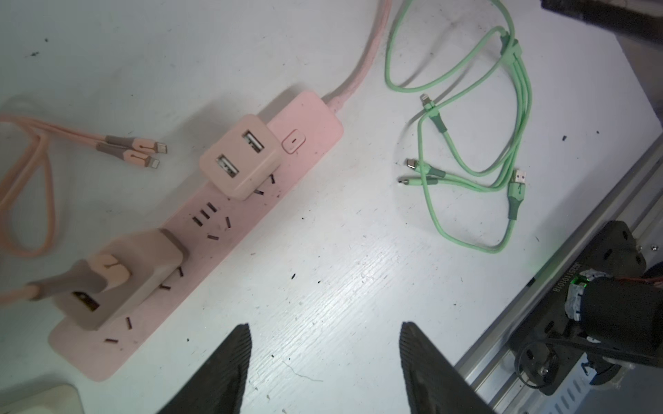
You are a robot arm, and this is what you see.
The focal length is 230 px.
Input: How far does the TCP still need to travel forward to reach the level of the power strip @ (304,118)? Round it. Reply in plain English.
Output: The gripper's remaining advance to be level with the power strip @ (304,118) is 0.12 m.
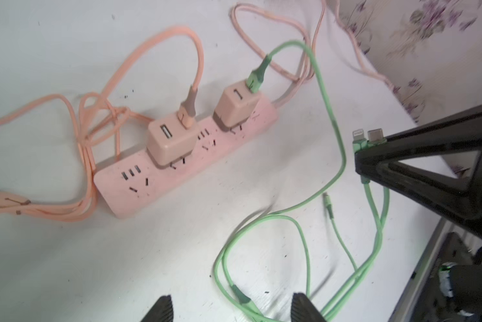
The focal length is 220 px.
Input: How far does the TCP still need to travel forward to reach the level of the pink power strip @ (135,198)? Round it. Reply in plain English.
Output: The gripper's remaining advance to be level with the pink power strip @ (135,198) is 0.11 m.
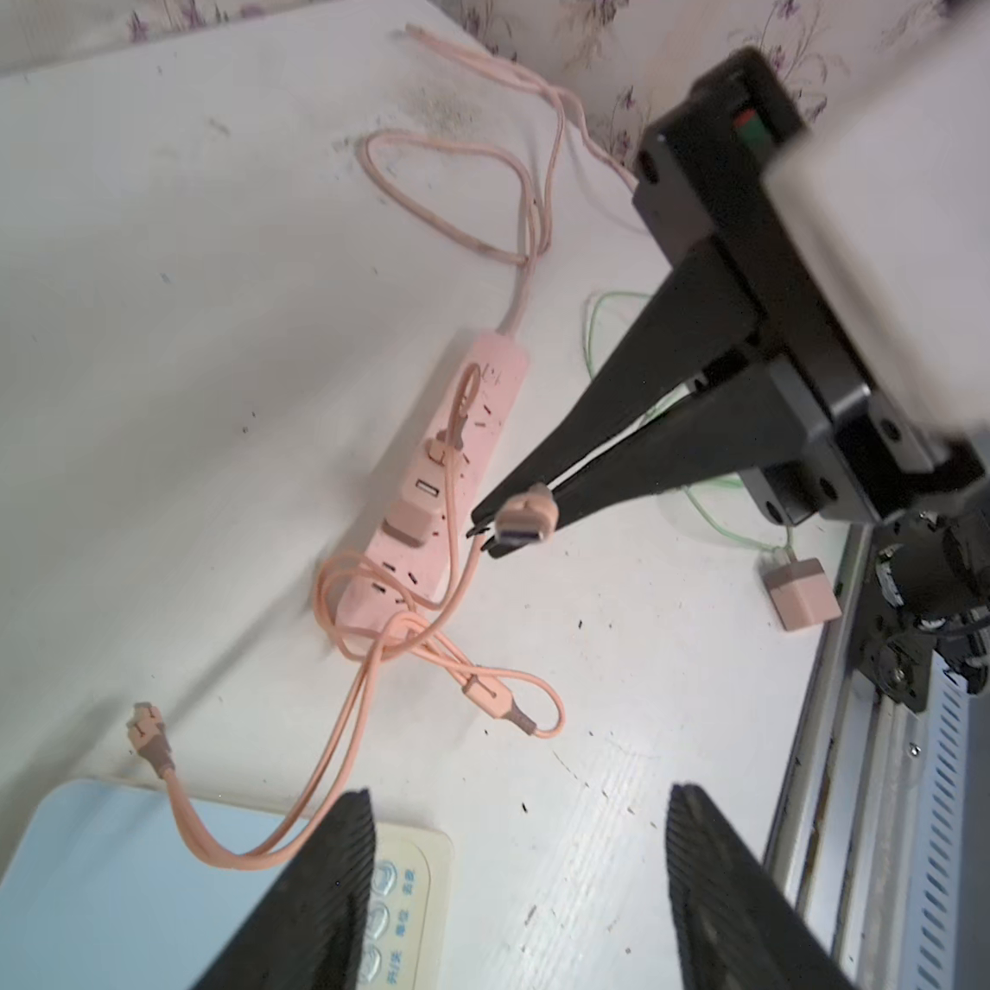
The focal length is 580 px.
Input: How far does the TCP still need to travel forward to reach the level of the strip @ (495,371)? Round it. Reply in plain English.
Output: The gripper's remaining advance to be level with the strip @ (495,371) is 0.34 m.
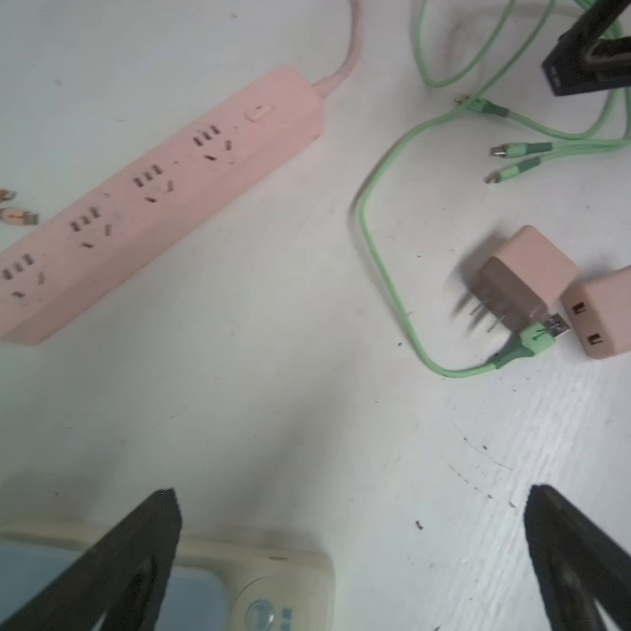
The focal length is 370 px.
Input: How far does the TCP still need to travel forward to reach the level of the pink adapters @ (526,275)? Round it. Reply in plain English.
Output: The gripper's remaining advance to be level with the pink adapters @ (526,275) is 0.13 m.
